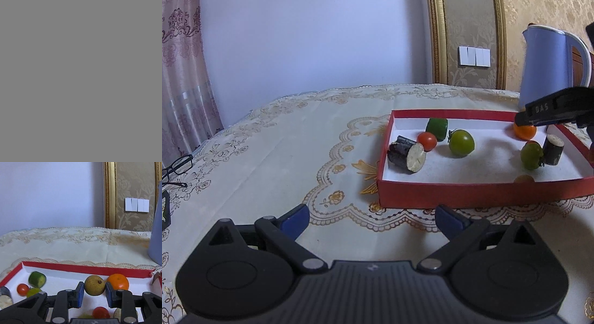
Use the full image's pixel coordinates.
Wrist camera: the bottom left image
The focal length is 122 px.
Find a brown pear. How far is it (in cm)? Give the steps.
Position in the image: (94, 285)
Edge pixels: (94, 296), (95, 274)
Span in pixels = sqrt((95 - 94)**2 + (296 - 274)**2) = 22 px
Real span ~ 2.3 cm
Distance = focal length * real span / span in pixels = 122 * 2.3 / 22 = 12.8 cm
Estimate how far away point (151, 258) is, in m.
0.329
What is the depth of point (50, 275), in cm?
26.6
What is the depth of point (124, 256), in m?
0.346
